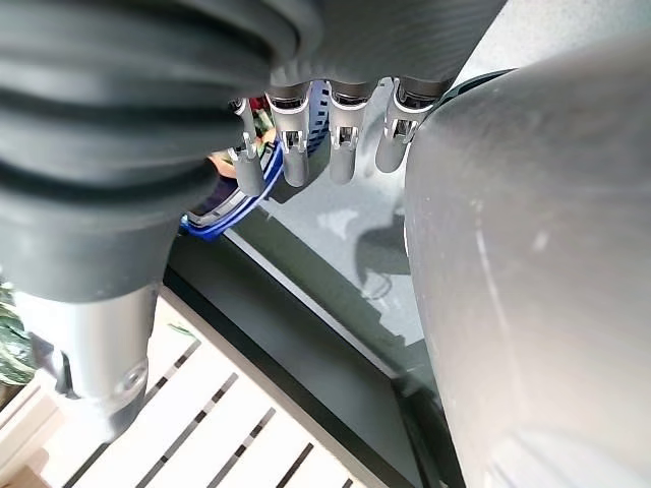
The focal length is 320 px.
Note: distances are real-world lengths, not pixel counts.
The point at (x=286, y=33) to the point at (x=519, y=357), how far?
10cm
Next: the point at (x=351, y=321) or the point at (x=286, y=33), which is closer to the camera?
The point at (x=286, y=33)
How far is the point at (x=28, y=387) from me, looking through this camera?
39cm
